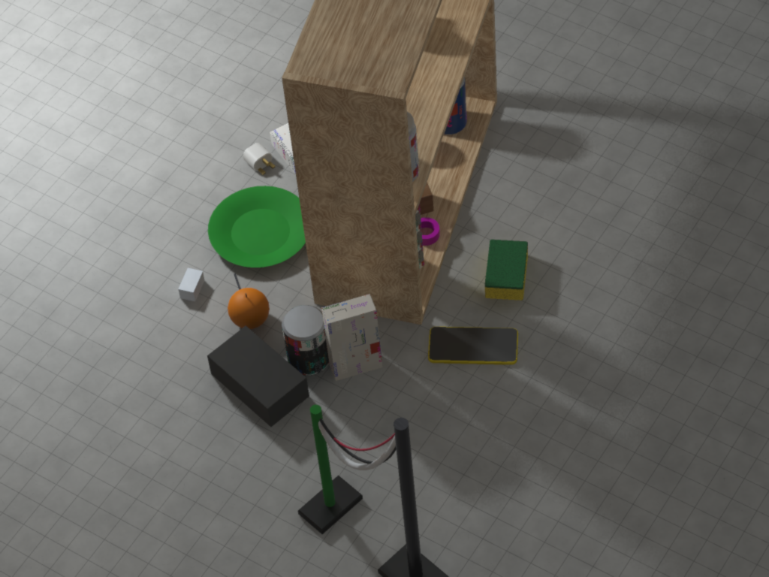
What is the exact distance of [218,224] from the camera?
12.869 ft

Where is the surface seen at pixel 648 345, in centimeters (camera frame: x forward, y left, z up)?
(372.6, -44.8, -9.6)

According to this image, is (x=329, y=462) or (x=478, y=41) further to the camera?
(x=478, y=41)

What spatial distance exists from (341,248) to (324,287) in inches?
5.02

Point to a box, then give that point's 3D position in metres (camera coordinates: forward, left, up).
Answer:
(258, 376), at (3.668, 0.210, -0.146)

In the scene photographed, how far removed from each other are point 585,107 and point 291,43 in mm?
582

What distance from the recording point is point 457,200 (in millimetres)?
3923

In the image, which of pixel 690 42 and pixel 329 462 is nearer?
pixel 329 462

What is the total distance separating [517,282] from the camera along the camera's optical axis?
3774mm

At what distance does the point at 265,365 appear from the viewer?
12.074 ft

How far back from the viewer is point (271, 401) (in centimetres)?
363.6

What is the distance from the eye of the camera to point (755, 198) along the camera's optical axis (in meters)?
3.90

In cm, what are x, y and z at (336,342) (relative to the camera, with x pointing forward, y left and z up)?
(363.5, 8.0, -9.0)

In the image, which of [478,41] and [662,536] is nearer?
[662,536]

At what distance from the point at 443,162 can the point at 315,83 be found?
0.67 meters

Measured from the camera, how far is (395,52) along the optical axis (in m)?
3.37

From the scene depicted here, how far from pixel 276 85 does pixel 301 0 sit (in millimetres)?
223

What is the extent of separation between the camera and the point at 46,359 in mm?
3784
